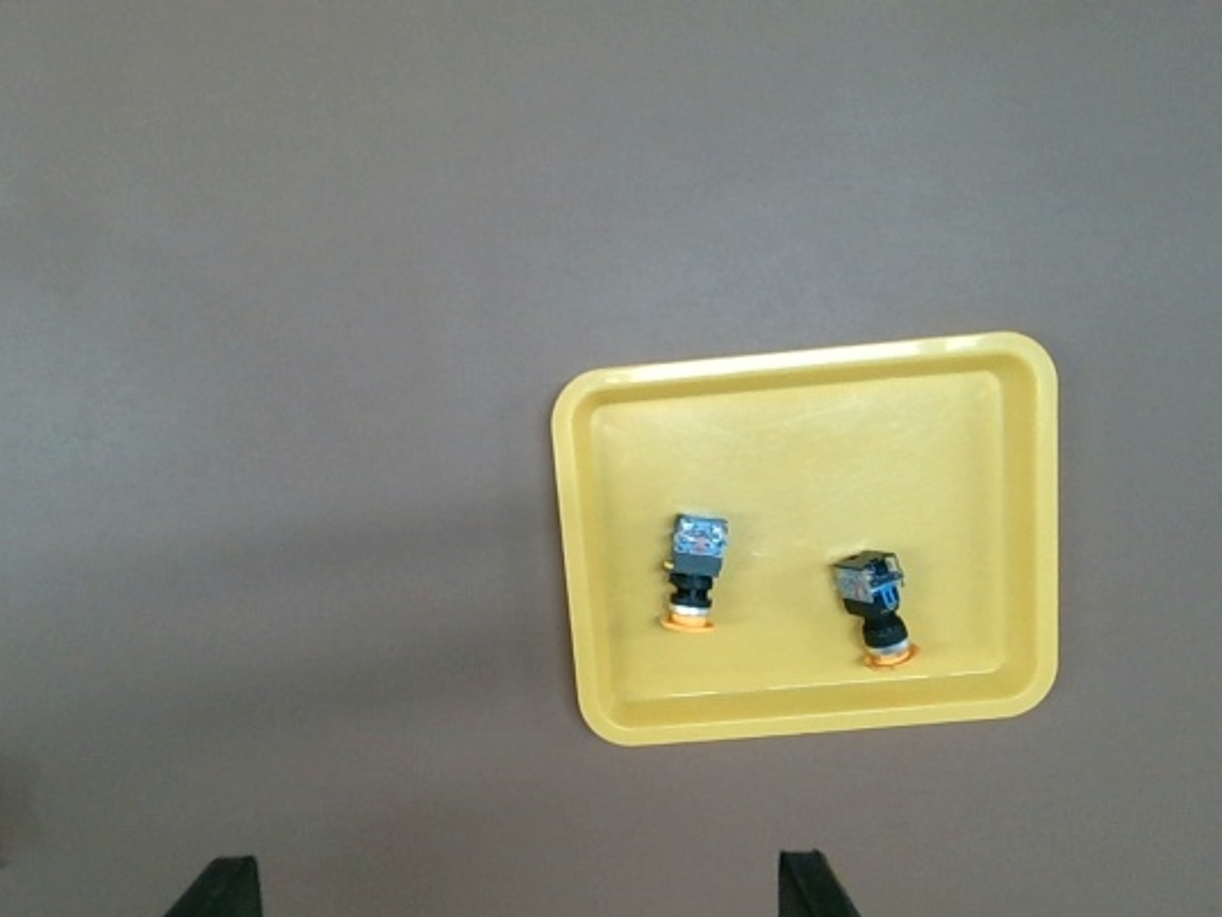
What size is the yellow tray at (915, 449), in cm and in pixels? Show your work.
Physical size ~ 32.5 cm
Edge pixels: (568, 562), (1053, 519)
Size in the image = sqrt((1053 - 568)**2 + (562 - 519)**2) = 487 px
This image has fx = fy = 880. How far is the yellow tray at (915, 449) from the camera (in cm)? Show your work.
Depth = focal length * physical size / size in the image = 880 * 32.5 / 487 = 58.7 cm
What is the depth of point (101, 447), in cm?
62.9
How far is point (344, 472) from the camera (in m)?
0.626
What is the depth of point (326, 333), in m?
0.610
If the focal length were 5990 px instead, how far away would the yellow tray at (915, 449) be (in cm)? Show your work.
Depth = focal length * physical size / size in the image = 5990 * 32.5 / 487 = 399.7 cm
